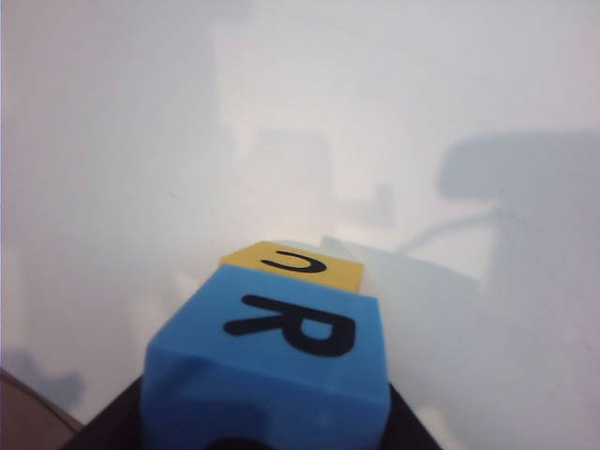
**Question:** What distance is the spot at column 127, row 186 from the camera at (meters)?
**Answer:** 0.214 m

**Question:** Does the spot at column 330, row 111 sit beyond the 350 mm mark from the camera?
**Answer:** no

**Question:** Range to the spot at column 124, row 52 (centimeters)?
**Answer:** 20.8 cm

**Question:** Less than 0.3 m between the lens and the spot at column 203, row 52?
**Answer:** yes

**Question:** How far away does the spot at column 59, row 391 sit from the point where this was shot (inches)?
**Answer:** 9.3 in

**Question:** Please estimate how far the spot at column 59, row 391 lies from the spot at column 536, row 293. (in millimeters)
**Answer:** 246 mm

